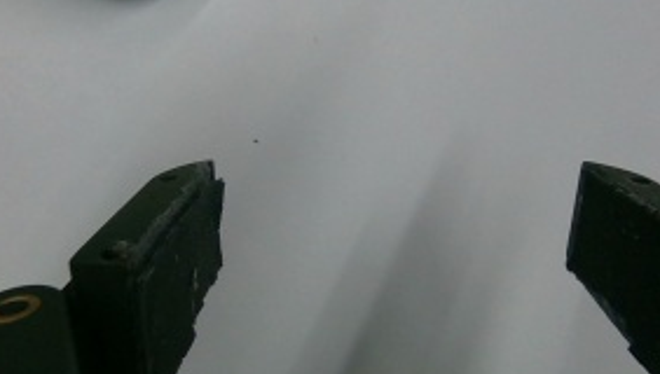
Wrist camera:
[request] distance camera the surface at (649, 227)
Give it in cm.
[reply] 7.6
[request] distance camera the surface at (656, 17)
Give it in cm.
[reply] 19.4
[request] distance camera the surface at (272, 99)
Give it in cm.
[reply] 17.9
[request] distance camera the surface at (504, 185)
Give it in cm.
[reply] 16.8
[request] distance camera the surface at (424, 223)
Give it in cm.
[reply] 16.4
